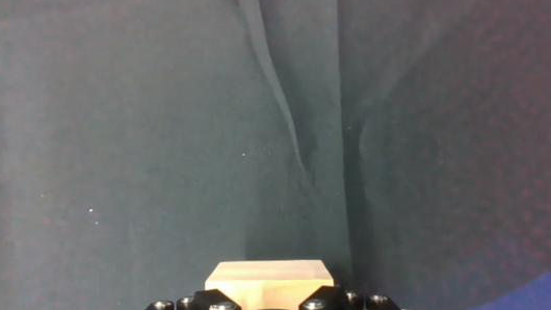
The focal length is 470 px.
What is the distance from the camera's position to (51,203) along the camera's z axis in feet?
1.01

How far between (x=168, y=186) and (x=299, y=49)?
130mm

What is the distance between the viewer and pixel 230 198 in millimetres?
309

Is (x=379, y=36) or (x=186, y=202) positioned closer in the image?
(x=186, y=202)

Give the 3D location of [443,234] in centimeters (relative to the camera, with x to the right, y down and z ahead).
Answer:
(11.0, 5.2, 30.6)

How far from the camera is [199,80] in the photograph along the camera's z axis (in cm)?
32.4

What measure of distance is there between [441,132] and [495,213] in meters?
0.06

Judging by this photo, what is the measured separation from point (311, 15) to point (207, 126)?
0.354 ft

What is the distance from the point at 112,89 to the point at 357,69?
16.8 cm

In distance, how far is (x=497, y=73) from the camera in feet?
1.07

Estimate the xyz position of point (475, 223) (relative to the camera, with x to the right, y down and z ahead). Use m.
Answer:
(0.131, 0.045, 0.307)

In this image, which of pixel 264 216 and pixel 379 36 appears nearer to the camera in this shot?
pixel 264 216

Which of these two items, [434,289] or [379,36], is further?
[379,36]

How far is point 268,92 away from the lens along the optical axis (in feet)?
1.06

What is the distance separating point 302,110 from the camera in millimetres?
321

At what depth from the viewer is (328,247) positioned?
30.4cm

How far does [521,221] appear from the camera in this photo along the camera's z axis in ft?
1.01

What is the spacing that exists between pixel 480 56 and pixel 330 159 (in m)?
0.13

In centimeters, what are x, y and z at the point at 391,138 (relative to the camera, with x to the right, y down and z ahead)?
(7.8, -1.1, 31.7)

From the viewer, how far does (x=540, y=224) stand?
1.007ft

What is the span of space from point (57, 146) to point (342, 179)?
7.51 inches
